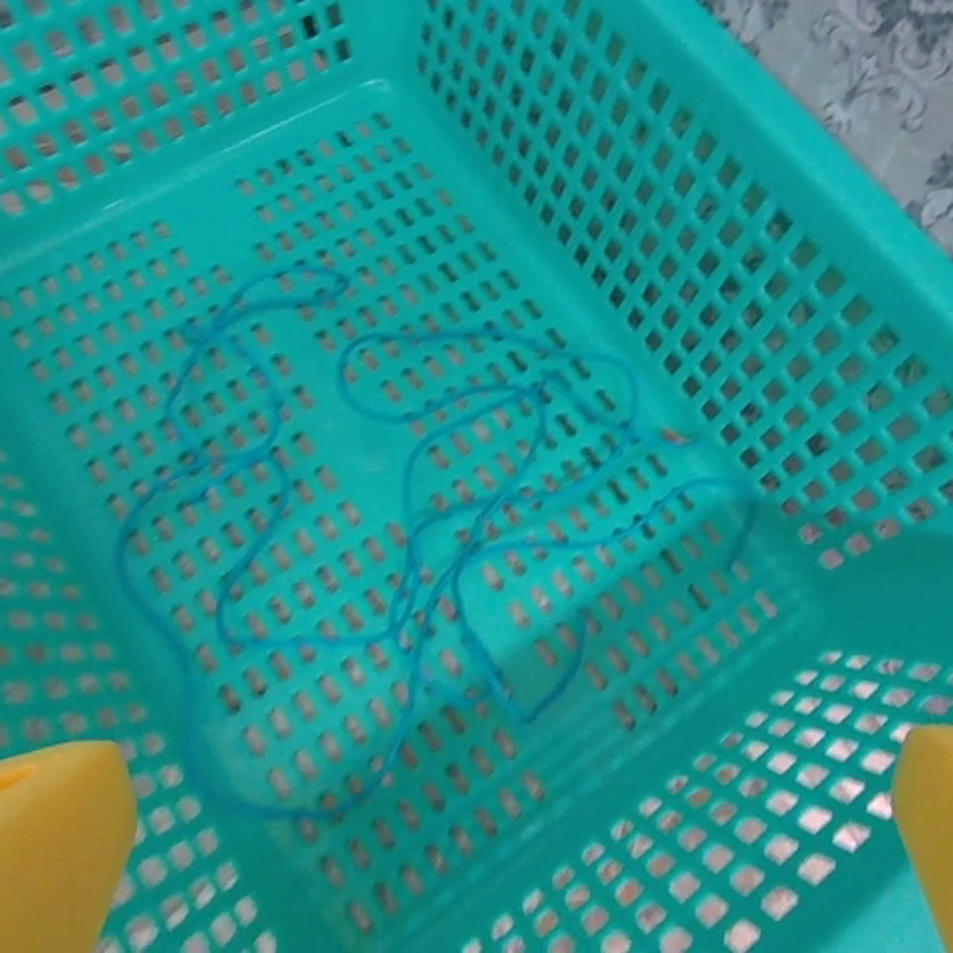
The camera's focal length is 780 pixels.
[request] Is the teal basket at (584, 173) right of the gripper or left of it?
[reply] right
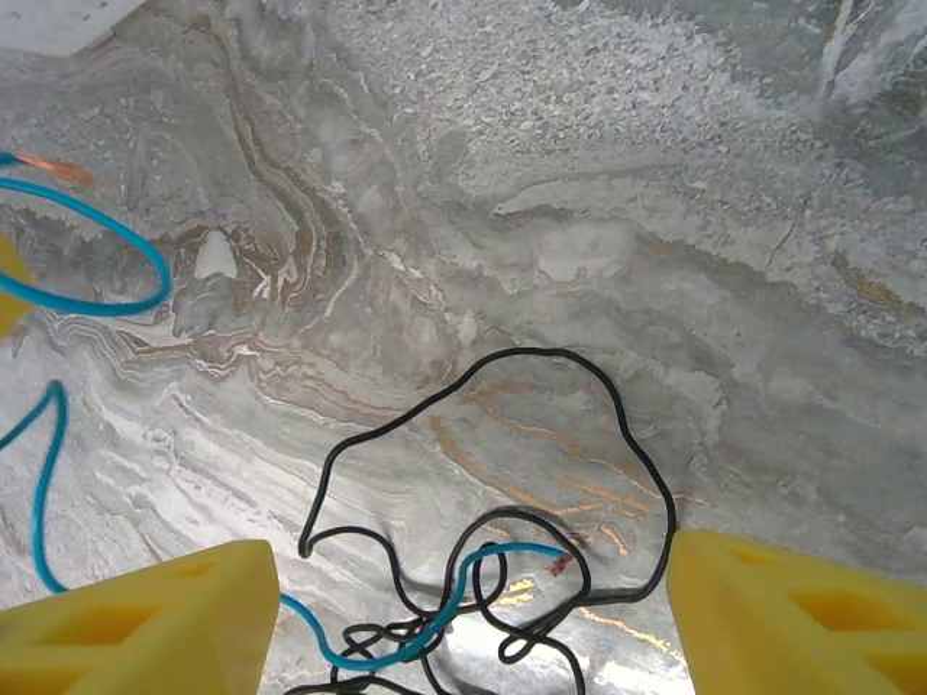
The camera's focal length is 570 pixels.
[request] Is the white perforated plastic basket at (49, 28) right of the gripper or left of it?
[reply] left
